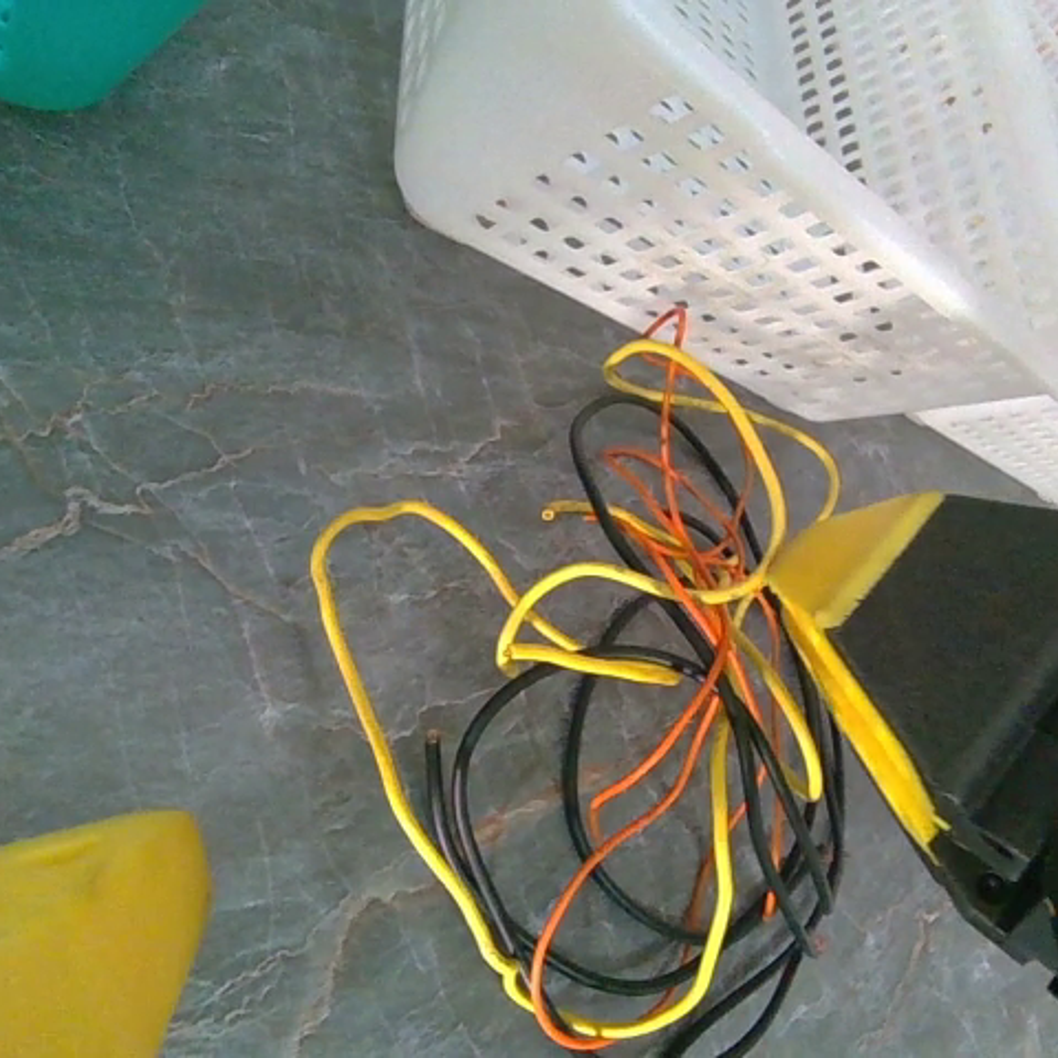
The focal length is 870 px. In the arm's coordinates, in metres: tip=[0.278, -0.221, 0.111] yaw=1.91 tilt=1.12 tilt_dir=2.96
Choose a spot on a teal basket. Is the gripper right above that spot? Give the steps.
Teal basket: pixel (36, 54)
Where the gripper would land: (242, 889)
Gap right in the picture ~ -0.072 m
Gap up in the picture ~ 0.129 m
Picture right, in the arm's axes = (cos(yaw), sin(yaw)) = (cos(1.91), sin(1.91)) = (-0.333, 0.943)
Picture up, in the arm's axes = (-sin(yaw), cos(yaw)) = (-0.943, -0.333)
Move = gap right * picture right + gap up * picture up = -0.072 * (-0.333, 0.943) + 0.129 * (-0.943, -0.333) = (-0.098, -0.111) m
Goal = tip + move = (0.278, -0.221) + (-0.098, -0.111) = (0.180, -0.332) m
Distance to move = sqrt((-0.098)**2 + (-0.111)**2) = 0.148 m
Lined up (within 0.02 m)? 0.148 >= 0.02, so no
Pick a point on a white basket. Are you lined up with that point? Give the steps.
White basket: pixel (834, 175)
Where the gripper would land: (242, 889)
Gap right in the picture ~ 0.051 m
Gap up in the picture ~ 0.129 m
Picture right, in the arm's axes = (cos(yaw), sin(yaw)) = (cos(1.91), sin(1.91)) = (-0.333, 0.943)
Picture up, in the arm's axes = (-sin(yaw), cos(yaw)) = (-0.943, -0.333)
Move = gap right * picture right + gap up * picture up = 0.051 * (-0.333, 0.943) + 0.129 * (-0.943, -0.333) = (-0.139, 0.005) m
Goal = tip + move = (0.278, -0.221) + (-0.139, 0.005) = (0.139, -0.216) m
Distance to move = sqrt((-0.139)**2 + 0.005**2) = 0.139 m
Lined up (within 0.02 m)? 0.139 >= 0.02, so no
